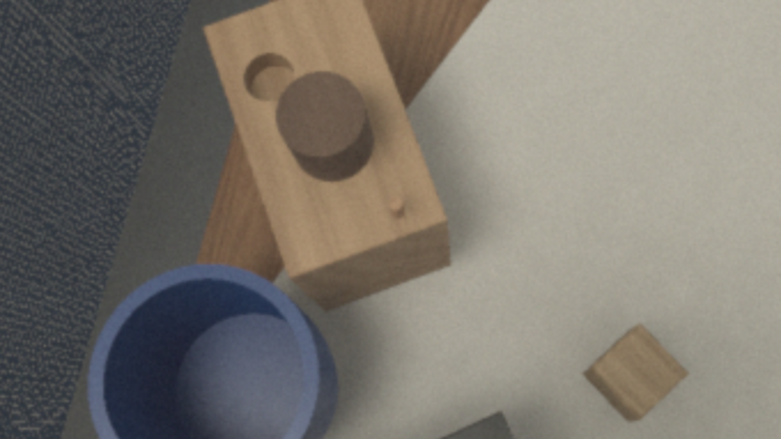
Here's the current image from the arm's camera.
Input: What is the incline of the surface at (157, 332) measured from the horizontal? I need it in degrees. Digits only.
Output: 88
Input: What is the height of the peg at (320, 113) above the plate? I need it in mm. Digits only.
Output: 24
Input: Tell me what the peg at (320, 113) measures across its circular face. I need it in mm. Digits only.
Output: 26
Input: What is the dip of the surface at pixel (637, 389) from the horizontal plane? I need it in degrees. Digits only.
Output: 0
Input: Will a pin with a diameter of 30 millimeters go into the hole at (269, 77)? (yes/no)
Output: no
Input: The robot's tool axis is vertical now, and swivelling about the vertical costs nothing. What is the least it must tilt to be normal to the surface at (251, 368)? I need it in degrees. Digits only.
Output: 0
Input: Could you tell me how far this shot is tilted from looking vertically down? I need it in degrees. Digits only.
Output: 16
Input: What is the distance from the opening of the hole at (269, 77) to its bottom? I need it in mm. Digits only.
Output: 10
